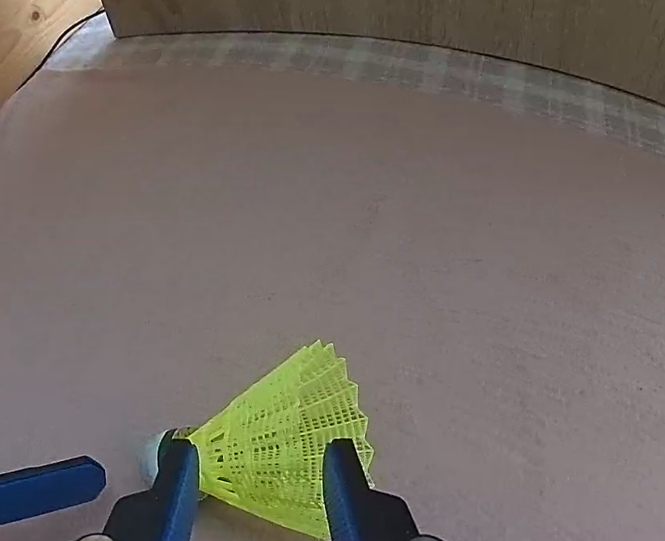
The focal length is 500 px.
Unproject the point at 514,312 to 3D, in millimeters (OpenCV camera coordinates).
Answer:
(73, 15, 191)

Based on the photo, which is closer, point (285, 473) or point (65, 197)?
point (285, 473)

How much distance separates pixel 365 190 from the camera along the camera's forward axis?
235 mm

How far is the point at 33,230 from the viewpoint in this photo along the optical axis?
0.26 meters

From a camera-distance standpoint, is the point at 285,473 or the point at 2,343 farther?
the point at 2,343

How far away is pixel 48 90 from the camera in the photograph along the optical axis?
35.2 cm

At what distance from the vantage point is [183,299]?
0.22 metres

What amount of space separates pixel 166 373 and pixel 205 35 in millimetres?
267

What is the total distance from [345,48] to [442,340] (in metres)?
0.21

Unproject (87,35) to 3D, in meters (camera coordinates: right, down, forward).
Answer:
(-0.222, -0.233, 0.397)

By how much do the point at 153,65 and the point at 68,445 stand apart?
27.6cm

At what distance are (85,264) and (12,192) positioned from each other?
0.11 metres

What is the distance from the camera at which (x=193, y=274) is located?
22.4cm

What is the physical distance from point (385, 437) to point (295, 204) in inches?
4.64

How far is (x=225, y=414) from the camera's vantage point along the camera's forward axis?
0.15 m

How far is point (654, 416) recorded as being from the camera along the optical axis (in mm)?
159

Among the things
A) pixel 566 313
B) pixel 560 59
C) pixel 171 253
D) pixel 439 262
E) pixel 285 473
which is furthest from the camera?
pixel 560 59

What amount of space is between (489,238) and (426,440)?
0.299 ft

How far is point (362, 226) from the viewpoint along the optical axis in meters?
0.22

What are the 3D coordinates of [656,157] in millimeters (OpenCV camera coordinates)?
(175, -64, 223)

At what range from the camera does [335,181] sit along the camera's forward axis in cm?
24.1

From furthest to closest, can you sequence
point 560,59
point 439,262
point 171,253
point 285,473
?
point 560,59 → point 171,253 → point 439,262 → point 285,473

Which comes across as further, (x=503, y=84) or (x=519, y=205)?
(x=503, y=84)
